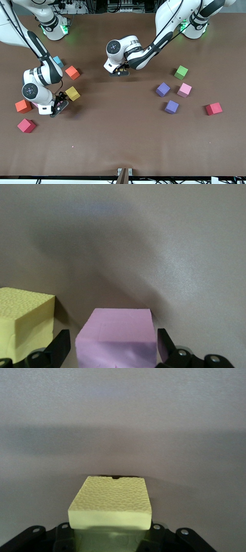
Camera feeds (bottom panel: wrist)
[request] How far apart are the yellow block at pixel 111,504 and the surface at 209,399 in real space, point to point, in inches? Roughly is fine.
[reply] 5 inches
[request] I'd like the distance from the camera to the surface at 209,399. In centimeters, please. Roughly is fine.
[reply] 13 centimeters
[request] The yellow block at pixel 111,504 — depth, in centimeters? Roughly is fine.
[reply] 12 centimeters
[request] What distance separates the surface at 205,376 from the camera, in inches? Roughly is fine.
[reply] 5 inches
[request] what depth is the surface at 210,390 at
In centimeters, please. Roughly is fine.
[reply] 13 centimeters
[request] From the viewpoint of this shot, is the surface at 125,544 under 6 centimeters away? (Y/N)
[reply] N
